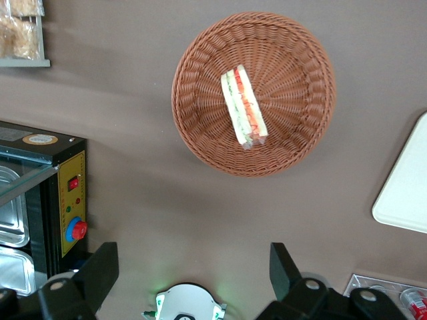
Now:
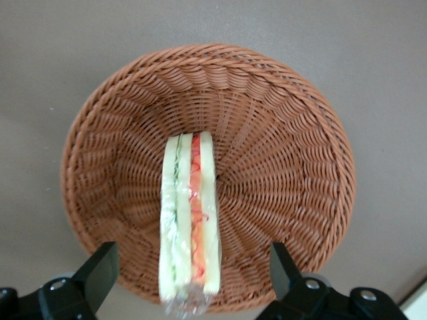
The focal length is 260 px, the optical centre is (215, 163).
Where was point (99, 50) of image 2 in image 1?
[171, 42]
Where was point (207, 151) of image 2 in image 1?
[243, 74]
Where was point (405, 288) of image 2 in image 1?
[402, 133]
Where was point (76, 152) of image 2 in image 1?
[177, 96]
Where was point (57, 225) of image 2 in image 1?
[171, 151]
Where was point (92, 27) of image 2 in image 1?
[165, 30]
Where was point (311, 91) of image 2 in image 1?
[288, 21]
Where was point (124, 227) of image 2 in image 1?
[209, 139]
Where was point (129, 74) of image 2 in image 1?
[194, 45]
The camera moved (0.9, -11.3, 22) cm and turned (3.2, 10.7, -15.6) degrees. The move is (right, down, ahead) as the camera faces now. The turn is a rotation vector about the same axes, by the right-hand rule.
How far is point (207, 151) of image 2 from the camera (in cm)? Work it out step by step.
Match in image 1: (243, 74)
Lens distortion: small
Without the rotation = (243, 74) rotated by (-3.2, -10.7, 15.6) degrees = (215, 95)
Disparity in y = 95 - 151 = -56 px
Pixels from centre = 95 - 163 = -68 px
Depth = (focal length · move down - pixels from centre · move ahead) / disparity = (260 · (-11.3) - (-68) · 22) / (-56) = (-2938 - (-1496)) / (-56) = -1442 / (-56) = 25.8 cm
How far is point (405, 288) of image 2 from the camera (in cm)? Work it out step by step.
Match in image 1: (402, 133)
Lens distortion: small
Without the rotation = (402, 133) rotated by (-3.2, -10.7, 15.6) degrees = (336, 190)
Disparity in y = 190 - 288 = -98 px
Pixels from centre = 190 - 163 = 27 px
Depth = (focal length · move down - pixels from centre · move ahead) / disparity = (260 · (-11.3) - 27 · 22) / (-98) = (-2938 - 594) / (-98) = -3532 / (-98) = 36.0 cm
